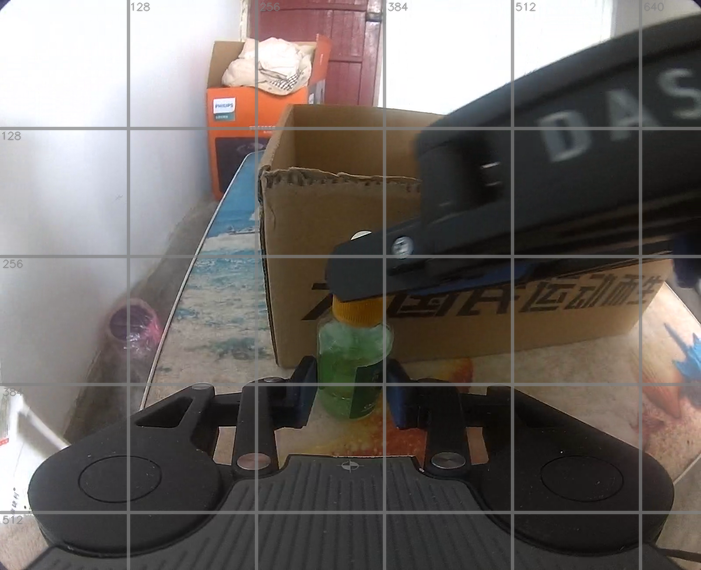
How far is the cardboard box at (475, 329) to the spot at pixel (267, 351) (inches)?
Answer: 4.7 inches
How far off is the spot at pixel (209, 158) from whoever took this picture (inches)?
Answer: 47.0 inches
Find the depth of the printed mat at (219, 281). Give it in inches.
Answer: 9.1 inches
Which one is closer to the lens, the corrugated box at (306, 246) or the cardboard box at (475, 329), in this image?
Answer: The corrugated box
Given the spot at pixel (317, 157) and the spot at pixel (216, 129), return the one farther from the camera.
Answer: The spot at pixel (216, 129)
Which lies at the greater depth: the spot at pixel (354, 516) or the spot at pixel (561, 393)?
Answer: The spot at pixel (561, 393)
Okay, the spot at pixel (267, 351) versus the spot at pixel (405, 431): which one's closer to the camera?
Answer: The spot at pixel (405, 431)
